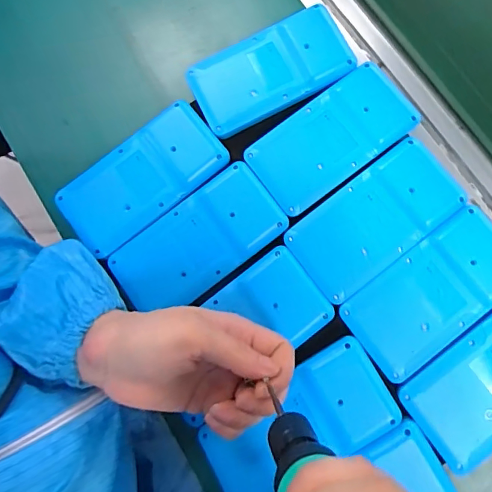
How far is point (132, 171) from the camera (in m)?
0.364
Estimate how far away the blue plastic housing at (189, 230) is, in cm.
35.6
